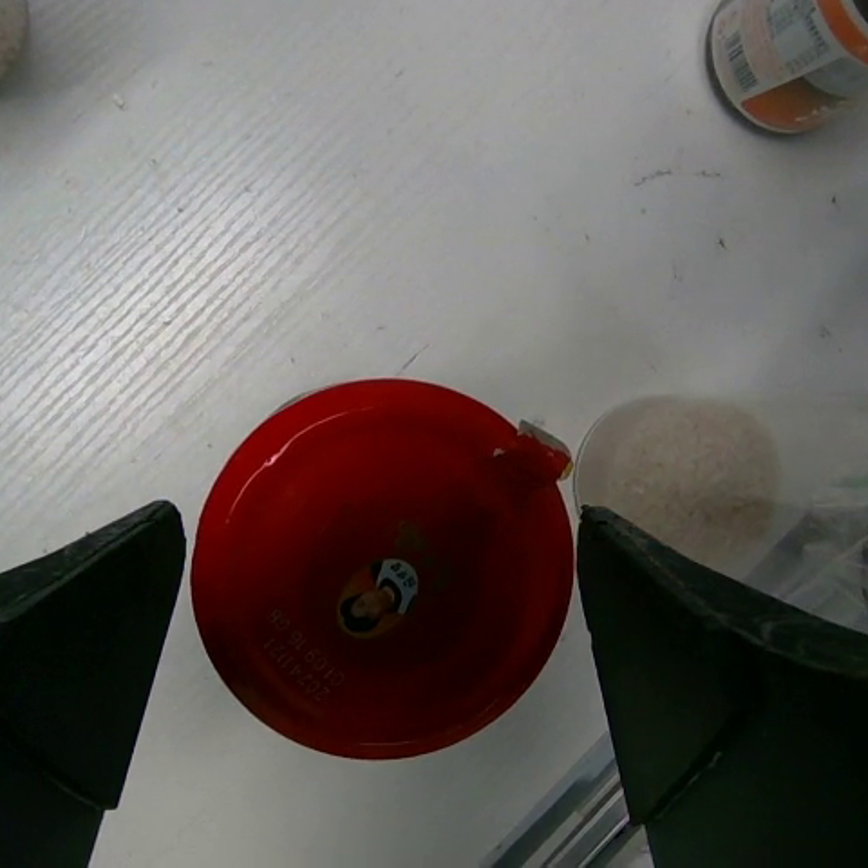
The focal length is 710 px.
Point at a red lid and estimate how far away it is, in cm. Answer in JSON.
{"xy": [382, 568], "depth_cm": 11.9}
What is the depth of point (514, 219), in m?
0.26
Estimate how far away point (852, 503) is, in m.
0.14
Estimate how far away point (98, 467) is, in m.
0.24
